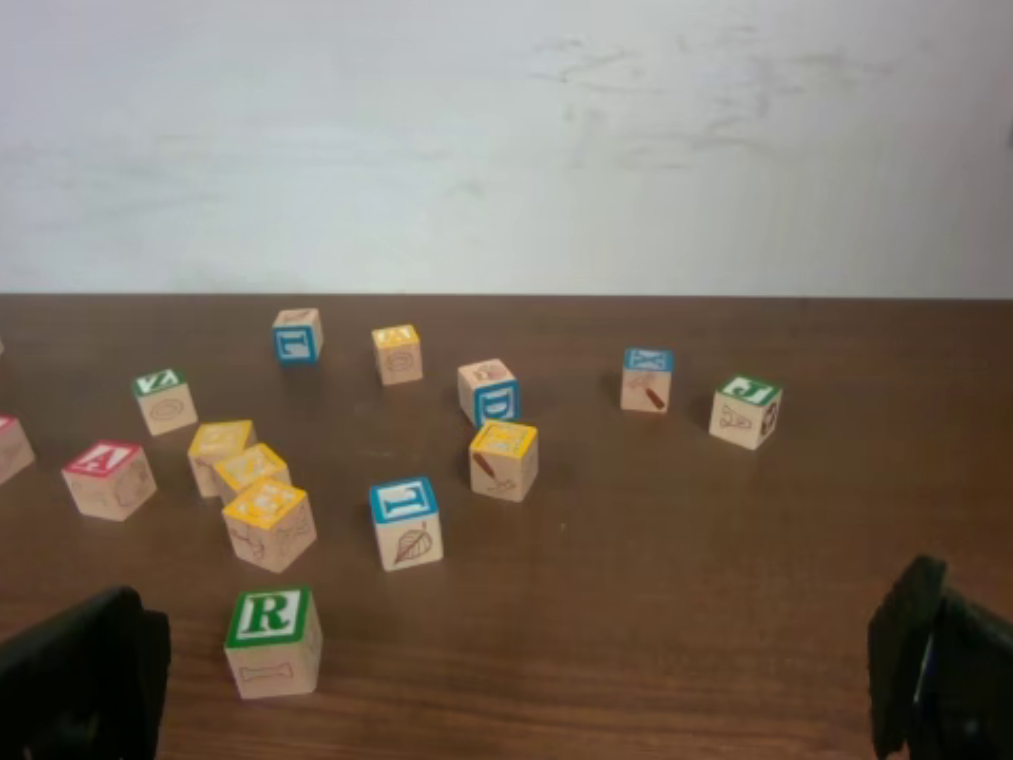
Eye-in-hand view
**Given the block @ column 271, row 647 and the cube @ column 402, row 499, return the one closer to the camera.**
The block

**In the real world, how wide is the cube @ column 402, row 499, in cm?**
2.9 cm

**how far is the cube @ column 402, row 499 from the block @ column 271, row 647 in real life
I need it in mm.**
94 mm

